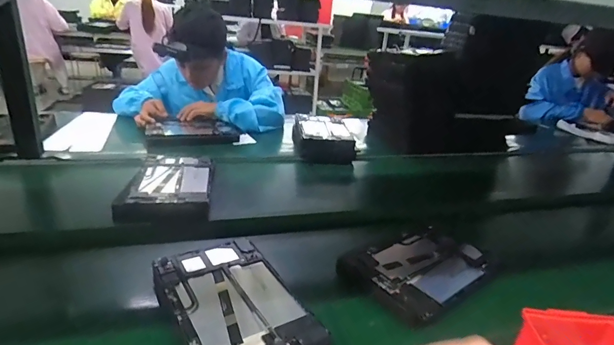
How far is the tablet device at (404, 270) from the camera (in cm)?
60.8
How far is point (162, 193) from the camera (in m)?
0.79
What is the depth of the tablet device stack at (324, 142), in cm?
112.5
